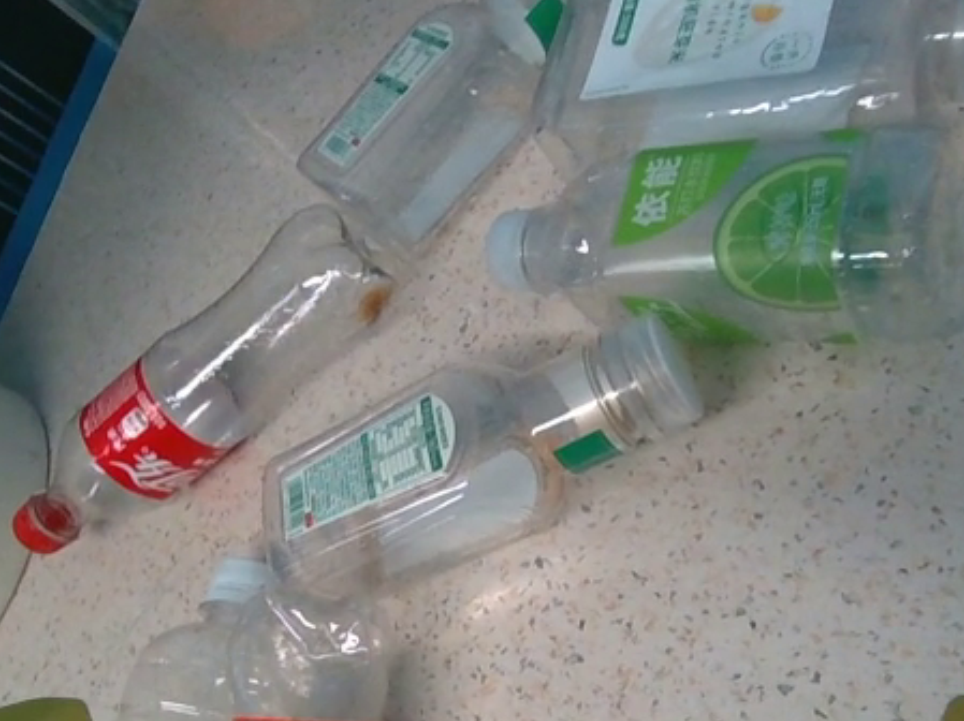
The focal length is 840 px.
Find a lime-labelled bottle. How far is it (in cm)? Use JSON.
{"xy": [821, 237], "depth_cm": 23.5}
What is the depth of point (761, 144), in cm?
26.0
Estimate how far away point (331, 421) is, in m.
0.399
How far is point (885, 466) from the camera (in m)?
0.257
